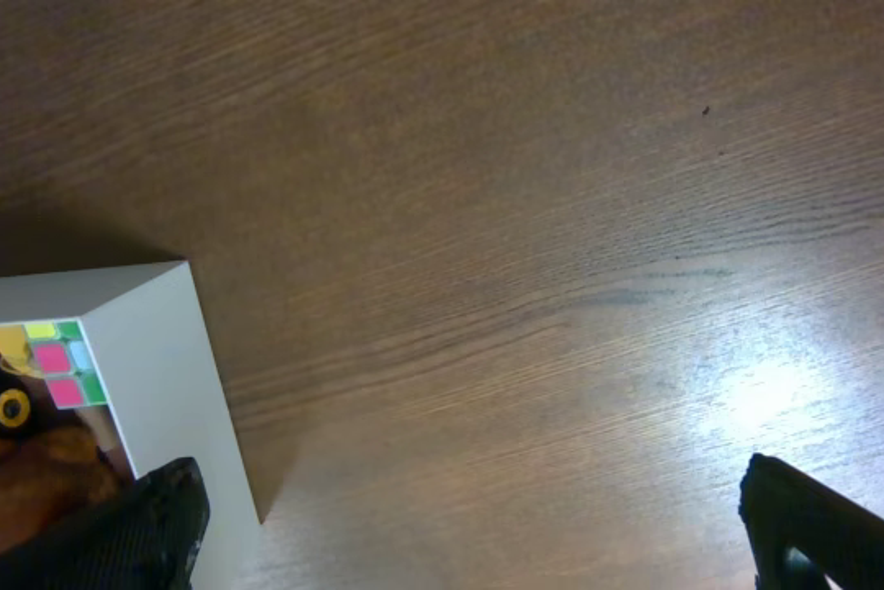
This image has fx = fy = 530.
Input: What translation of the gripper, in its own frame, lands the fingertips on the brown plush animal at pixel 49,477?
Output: Left by 23.3 centimetres; down by 14.6 centimetres; forward by 15.3 centimetres
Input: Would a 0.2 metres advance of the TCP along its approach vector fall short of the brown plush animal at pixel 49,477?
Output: No
